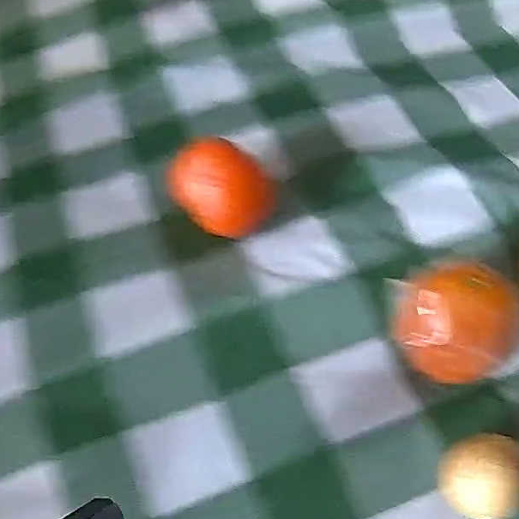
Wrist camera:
Q: If you measured straight from the green-and-white checked cloth at (202, 398) to the small orange fruit at (223, 188) with a ruler, what would you get?
1: 153 mm
2: 72 mm
A: 2
Q: Any idea how wide the small orange fruit is?
1: 83 mm
2: 10 mm
3: 40 mm
4: 20 mm
A: 3
Q: Where along the depth axis is the green-and-white checked cloth, counting from the camera?
1: 203 mm
2: 19 mm
3: 92 mm
4: 42 mm
A: 1
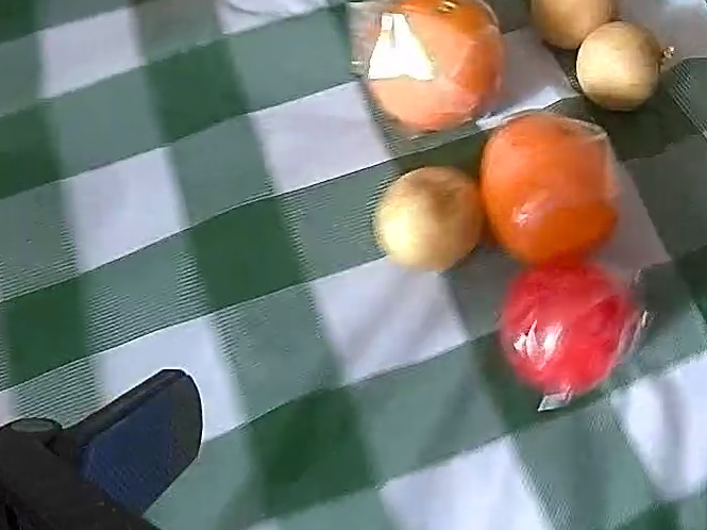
Q: If you measured straight from the pale ball at (428, 218) to the red wrapped fruit at (569, 327) with a ruler, what would you get?
1: 91 mm
2: 42 mm
A: 2
Q: Any idea how wide the pale ball is in mm?
A: 27 mm
Q: Where along the depth axis is the pale ball, counting from the camera?
1: 361 mm
2: 188 mm
A: 2
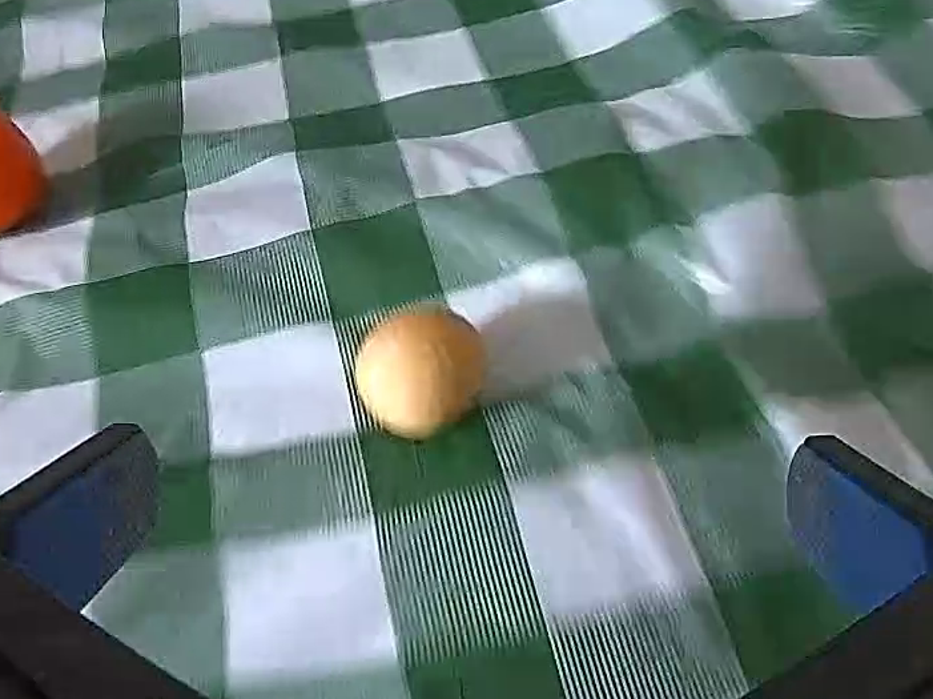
Q: Any idea how wide the tan fruit is?
1: 13 mm
2: 28 mm
A: 2
Q: Where along the depth axis is the tan fruit, counting from the camera?
1: 195 mm
2: 42 mm
3: 91 mm
4: 20 mm
A: 1
